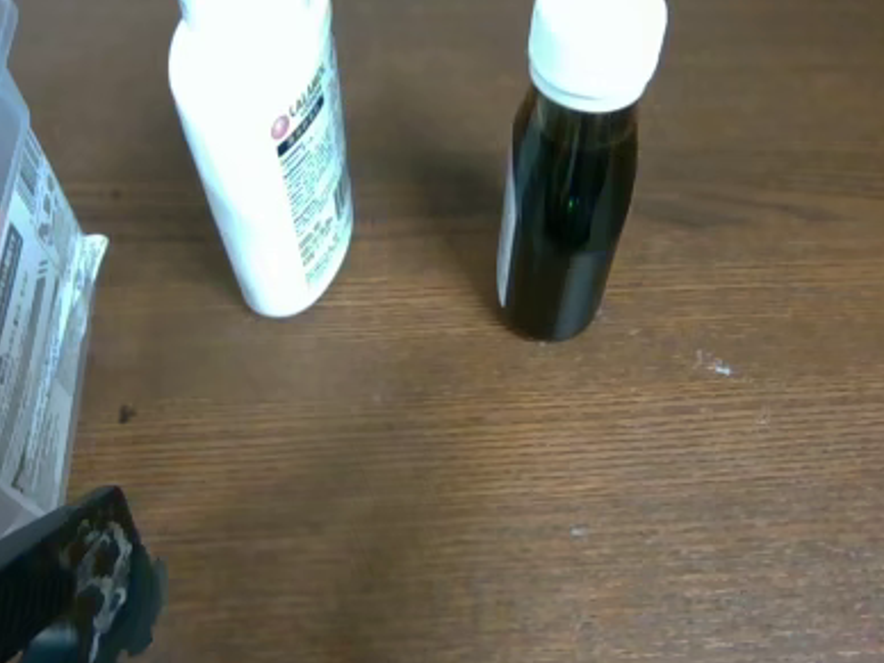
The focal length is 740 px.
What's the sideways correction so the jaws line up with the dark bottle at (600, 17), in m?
0.024 m to the right.

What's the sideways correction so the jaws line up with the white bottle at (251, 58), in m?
0.055 m to the left.

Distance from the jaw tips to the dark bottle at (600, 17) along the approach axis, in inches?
3.9 in.

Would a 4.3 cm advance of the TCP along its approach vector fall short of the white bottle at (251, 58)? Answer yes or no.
Yes.

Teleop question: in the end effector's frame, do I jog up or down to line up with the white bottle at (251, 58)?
Up.

